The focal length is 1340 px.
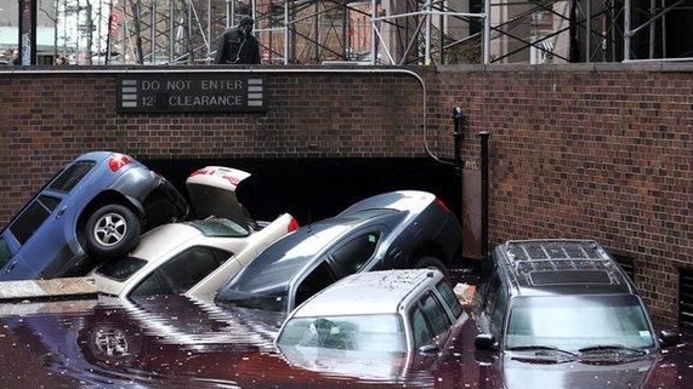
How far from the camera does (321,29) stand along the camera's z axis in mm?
36027

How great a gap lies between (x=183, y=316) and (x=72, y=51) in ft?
128

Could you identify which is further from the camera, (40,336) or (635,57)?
(635,57)

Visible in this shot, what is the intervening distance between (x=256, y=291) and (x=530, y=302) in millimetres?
3271

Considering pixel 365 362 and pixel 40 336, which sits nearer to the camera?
pixel 365 362

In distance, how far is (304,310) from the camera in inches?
423

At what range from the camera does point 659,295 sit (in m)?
13.6

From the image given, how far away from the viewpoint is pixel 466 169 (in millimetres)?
17184

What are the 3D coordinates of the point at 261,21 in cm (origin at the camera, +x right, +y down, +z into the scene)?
(-219, -447, 3461)

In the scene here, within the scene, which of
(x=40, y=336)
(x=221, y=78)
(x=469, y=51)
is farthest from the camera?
(x=469, y=51)

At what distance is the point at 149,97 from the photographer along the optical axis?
17450mm

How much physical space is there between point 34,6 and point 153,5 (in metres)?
18.7

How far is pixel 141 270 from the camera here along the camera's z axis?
14.2 metres

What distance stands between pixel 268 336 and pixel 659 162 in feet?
15.2

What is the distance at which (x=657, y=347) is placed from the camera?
1043 centimetres

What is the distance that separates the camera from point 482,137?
16560mm

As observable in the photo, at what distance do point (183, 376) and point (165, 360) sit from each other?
73 centimetres

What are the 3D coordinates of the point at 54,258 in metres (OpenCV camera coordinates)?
(-3.17, 0.70, 14.55)

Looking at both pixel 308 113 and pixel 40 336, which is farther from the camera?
pixel 308 113

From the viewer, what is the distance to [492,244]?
1681 centimetres

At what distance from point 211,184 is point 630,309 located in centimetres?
622

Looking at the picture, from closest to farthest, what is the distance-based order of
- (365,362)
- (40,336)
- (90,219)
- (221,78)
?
(365,362), (40,336), (90,219), (221,78)

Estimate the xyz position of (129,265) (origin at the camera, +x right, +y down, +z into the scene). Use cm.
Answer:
(-234, 77, 1449)
